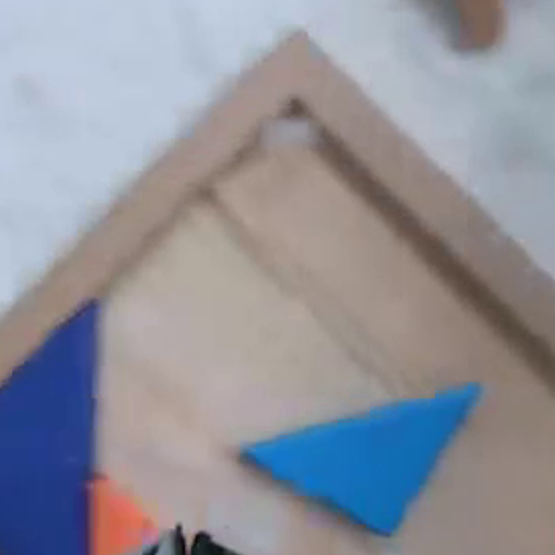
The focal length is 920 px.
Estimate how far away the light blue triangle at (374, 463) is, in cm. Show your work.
Actual span ≈ 2.3 cm
Opposite edges: (361, 416), (393, 532)
Span in pixels = √((393 − 361)² + (532 − 416)²) = 120 px
Distance = focal length × actual span / span in pixels = 920 × 2.3 / 120 = 17.6 cm
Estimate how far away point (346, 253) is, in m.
0.17
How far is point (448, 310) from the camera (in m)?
0.17
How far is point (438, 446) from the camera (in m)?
0.17
